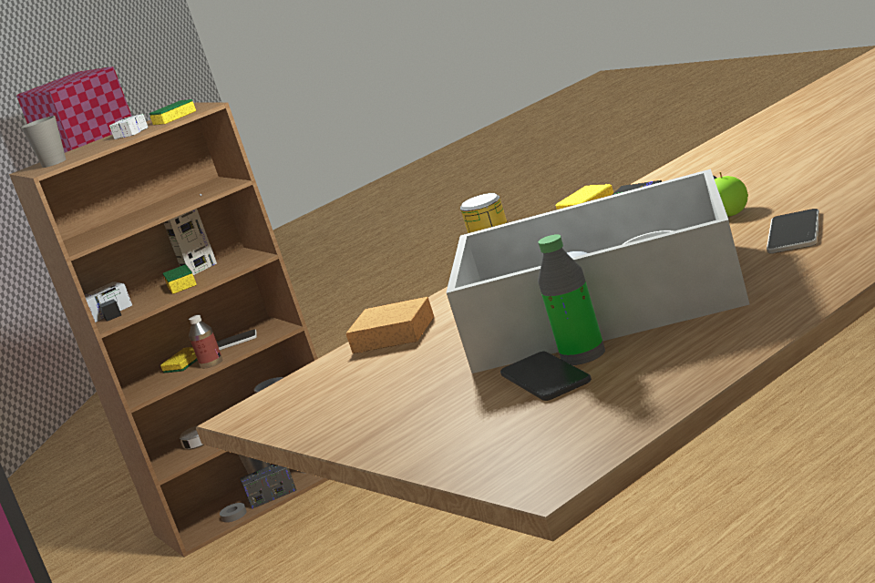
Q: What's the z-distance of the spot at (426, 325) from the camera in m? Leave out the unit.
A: 2.21
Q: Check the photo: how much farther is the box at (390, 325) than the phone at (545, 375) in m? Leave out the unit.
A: 0.30
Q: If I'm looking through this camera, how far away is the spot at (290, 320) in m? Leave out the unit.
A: 4.04
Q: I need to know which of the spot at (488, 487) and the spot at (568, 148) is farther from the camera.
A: spot at (568, 148)
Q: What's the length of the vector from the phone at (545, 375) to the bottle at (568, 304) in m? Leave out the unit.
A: 0.10
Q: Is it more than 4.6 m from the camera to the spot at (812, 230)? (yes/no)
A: No.
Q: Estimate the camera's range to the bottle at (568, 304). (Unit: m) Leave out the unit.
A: 1.86
